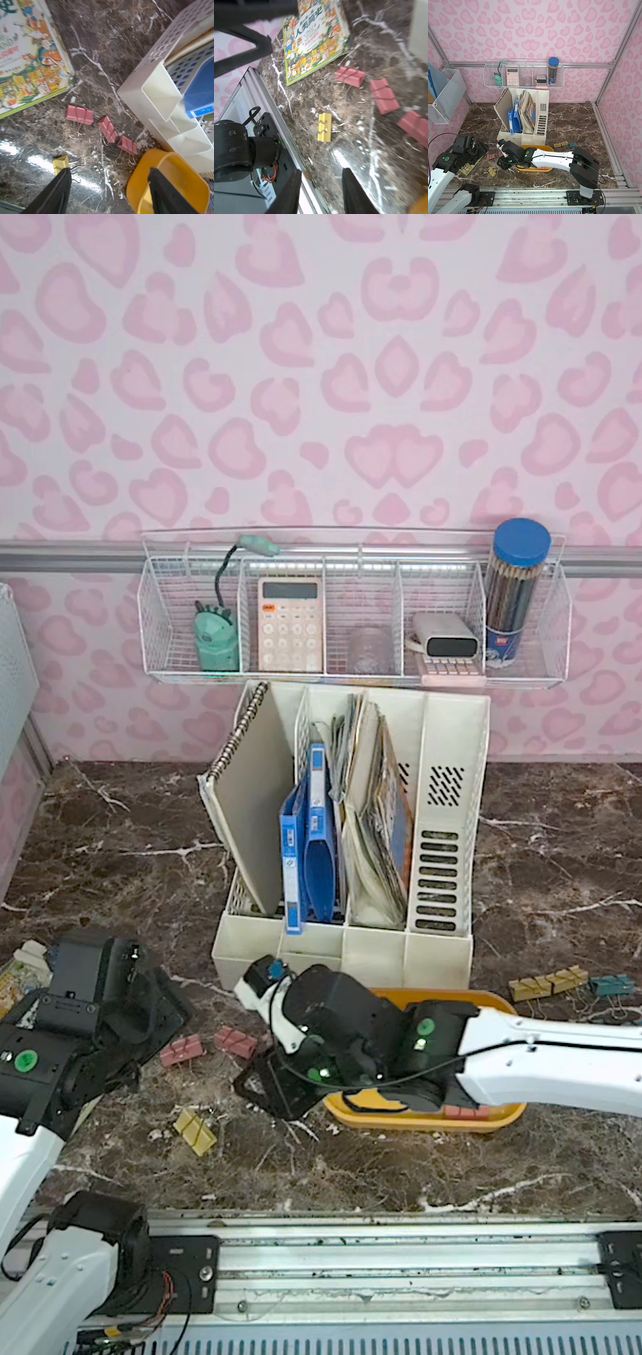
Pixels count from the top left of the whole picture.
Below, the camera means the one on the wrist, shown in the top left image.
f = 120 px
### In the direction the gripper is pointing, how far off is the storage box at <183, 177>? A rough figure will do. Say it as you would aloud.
Eighteen centimetres.

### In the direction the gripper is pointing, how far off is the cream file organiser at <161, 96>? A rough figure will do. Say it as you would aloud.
Nineteen centimetres.

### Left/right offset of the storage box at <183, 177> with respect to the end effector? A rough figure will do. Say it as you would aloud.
Right by twenty-three centimetres.

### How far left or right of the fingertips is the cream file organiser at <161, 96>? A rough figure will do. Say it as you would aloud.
Right by twelve centimetres.

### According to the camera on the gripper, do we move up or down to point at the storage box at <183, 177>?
Down.

